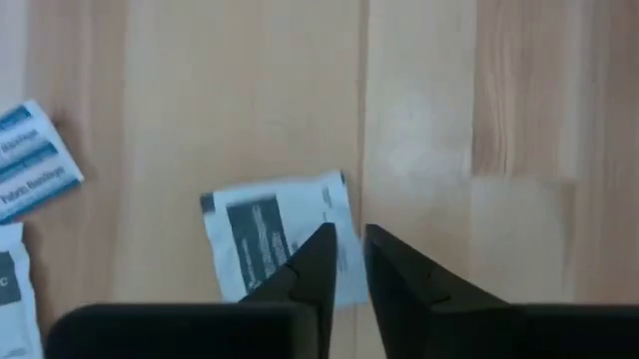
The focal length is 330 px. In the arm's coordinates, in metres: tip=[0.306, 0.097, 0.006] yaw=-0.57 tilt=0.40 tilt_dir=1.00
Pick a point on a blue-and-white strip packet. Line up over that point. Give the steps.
Blue-and-white strip packet: at (41, 174)
Where the gripper would land: (347, 231)
Offset right in the image ≈ -0.117 m
Offset up in the image ≈ 0.022 m
Image right, in the arm's axes = (cos(yaw), sin(yaw)) = (cos(-0.57), sin(-0.57)) = (0.842, -0.540)
Image up, in the arm's axes = (-sin(yaw), cos(yaw)) = (0.540, 0.842)
Move = offset right · image right + offset up · image up = -0.117 · (0.842, -0.540) + 0.022 · (0.540, 0.842) = (-0.087, 0.082) m
Goal = tip + move = (0.306, 0.097) + (-0.087, 0.082) = (0.219, 0.179) m
Length of the move = √((-0.087)² + 0.082²) = 0.120 m
Already lined up (within 0.02 m)? 0.120 ≥ 0.02, so no
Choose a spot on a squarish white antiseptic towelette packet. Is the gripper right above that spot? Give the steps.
Squarish white antiseptic towelette packet: at (16, 324)
Where the gripper would land: (347, 231)
Offset right in the image ≈ -0.124 m
Offset up in the image ≈ -0.036 m
Image right, in the arm's axes = (cos(yaw), sin(yaw)) = (cos(-0.57), sin(-0.57)) = (0.842, -0.540)
Image up, in the arm's axes = (-sin(yaw), cos(yaw)) = (0.540, 0.842)
Move = offset right · image right + offset up · image up = -0.124 · (0.842, -0.540) + (-0.036) · (0.540, 0.842) = (-0.124, 0.037) m
Goal = tip + move = (0.306, 0.097) + (-0.124, 0.037) = (0.182, 0.134) m
Length of the move = √((-0.124)² + 0.037²) = 0.129 m
Lined up (within 0.02 m)? 0.129 ≥ 0.02, so no
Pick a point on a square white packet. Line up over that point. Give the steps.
Square white packet: at (265, 215)
Where the gripper would land: (347, 231)
Offset right in the image ≈ -0.030 m
Offset up in the image ≈ 0.007 m
Image right, in the arm's axes = (cos(yaw), sin(yaw)) = (cos(-0.57), sin(-0.57)) = (0.842, -0.540)
Image up, in the arm's axes = (-sin(yaw), cos(yaw)) = (0.540, 0.842)
Move = offset right · image right + offset up · image up = -0.030 · (0.842, -0.540) + 0.007 · (0.540, 0.842) = (-0.021, 0.022) m
Goal = tip + move = (0.306, 0.097) + (-0.021, 0.022) = (0.285, 0.119) m
Length of the move = √((-0.021)² + 0.022²) = 0.030 m
Already lined up (within 0.02 m)? 0.030 ≥ 0.02, so no
